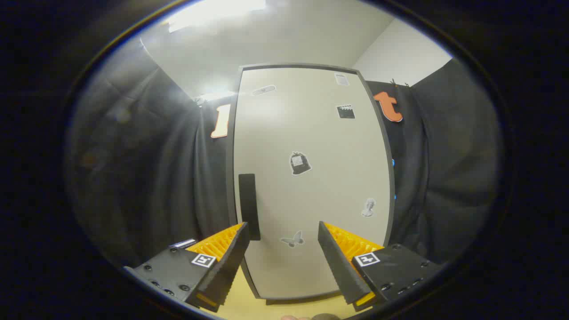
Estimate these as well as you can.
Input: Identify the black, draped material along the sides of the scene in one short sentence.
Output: It looks like black curtain fabric.
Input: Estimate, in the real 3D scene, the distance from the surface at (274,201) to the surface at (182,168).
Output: About 0.757 meters.
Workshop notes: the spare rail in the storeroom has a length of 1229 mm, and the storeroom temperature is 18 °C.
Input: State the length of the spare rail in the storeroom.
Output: 1229 mm
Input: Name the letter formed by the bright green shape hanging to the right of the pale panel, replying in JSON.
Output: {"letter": "t", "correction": "The letter-shaped piece to the right of the panel is orange, not bright green."}
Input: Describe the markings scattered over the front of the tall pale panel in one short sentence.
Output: It has several small grey and black sticker-like pictures, one of them shaped like a butterfly.
